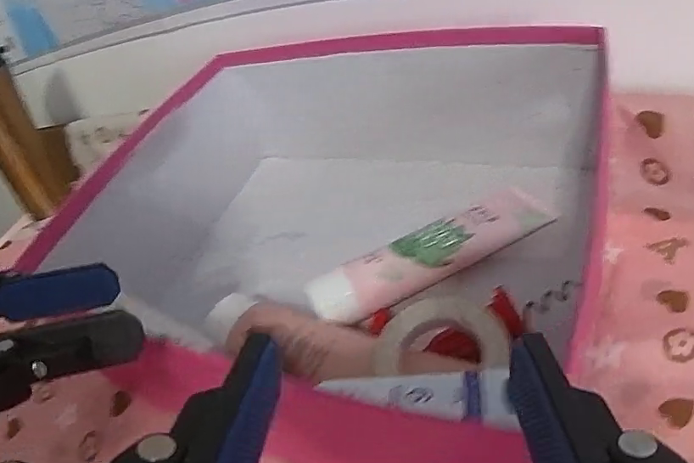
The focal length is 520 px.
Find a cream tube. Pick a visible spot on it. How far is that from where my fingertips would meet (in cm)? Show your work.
Where the fingertips would meet: at (398, 358), depth ~ 12.9 cm
Cream tube: at (439, 250), depth ~ 28.1 cm
Forward = object depth - fingertip depth = 28.1 - 12.9 = 15.2 cm
Right of the fingertips ~ 2.4 cm
Down from the fingertips ~ -1.7 cm
Distance = sqrt(forward**2 + right**2 + down**2) = sqrt(15.2**2 + 2.4**2 + (-1.7)**2) = 15.5 cm
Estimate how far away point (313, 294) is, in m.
0.273
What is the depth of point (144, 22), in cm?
44.1
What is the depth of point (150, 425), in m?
0.267
